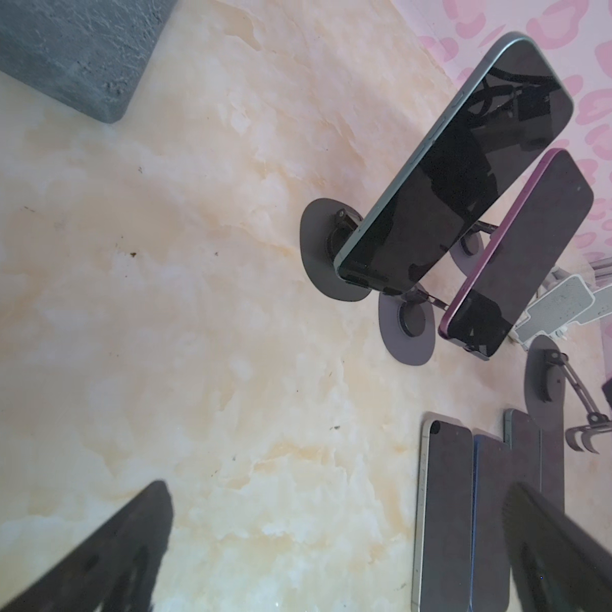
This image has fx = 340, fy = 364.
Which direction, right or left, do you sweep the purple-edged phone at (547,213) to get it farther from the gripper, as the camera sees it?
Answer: Right.
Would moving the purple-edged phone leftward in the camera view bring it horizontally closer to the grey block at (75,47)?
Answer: Yes.
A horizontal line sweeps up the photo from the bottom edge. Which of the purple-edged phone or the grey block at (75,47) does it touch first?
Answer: The purple-edged phone.
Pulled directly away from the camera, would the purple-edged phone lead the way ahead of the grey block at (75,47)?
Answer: Yes.
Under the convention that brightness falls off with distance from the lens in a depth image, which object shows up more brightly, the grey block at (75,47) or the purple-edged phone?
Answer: The grey block.
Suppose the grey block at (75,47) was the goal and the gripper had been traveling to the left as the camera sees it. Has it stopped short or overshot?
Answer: Stopped short.
